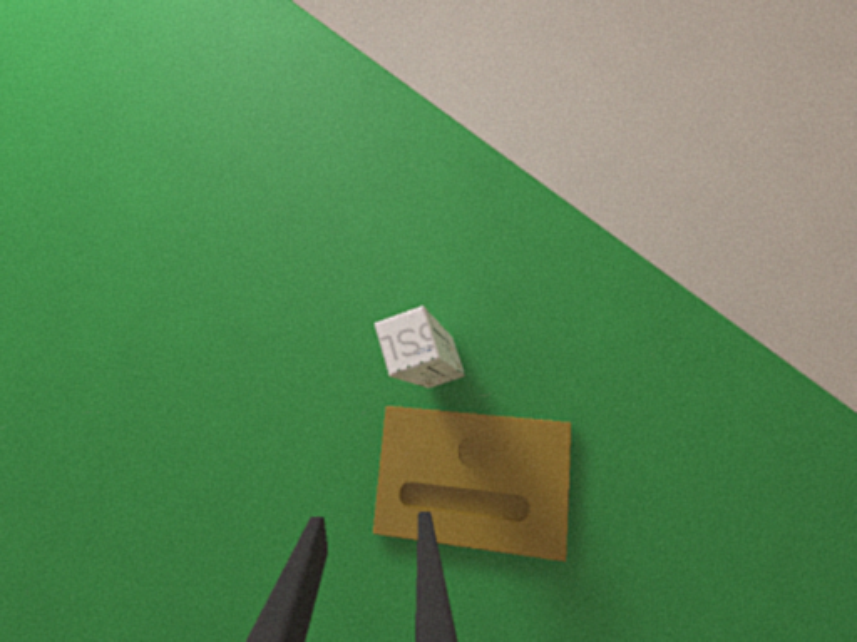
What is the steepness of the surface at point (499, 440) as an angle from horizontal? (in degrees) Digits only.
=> 0
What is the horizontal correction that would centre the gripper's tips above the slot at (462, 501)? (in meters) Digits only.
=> 0.019
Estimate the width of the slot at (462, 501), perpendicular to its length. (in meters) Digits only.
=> 0.013
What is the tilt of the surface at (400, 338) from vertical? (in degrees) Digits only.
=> 90
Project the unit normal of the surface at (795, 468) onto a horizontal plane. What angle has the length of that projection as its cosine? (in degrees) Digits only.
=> 90
